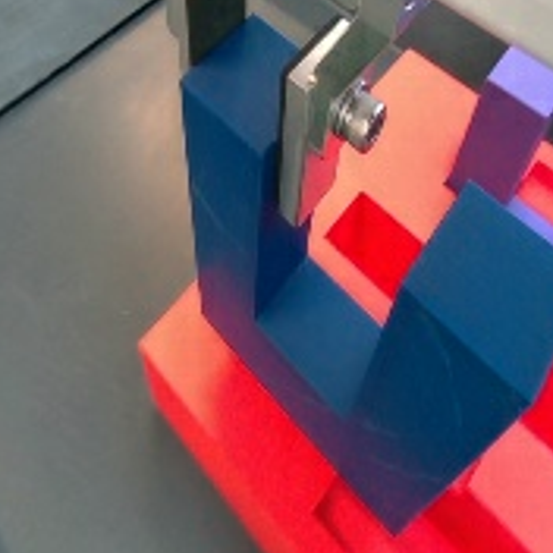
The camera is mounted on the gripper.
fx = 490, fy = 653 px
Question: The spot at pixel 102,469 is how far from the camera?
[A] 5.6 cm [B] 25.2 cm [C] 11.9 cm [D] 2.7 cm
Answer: [B]

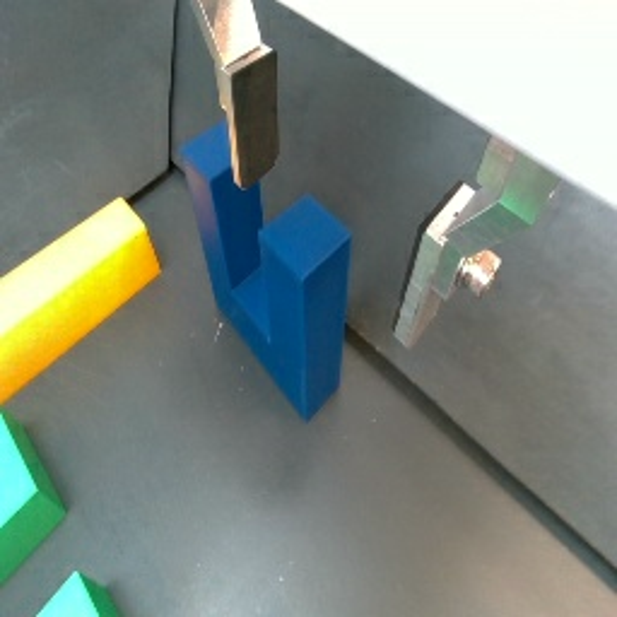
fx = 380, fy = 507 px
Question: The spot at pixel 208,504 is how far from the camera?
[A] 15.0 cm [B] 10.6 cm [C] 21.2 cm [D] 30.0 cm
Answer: [C]

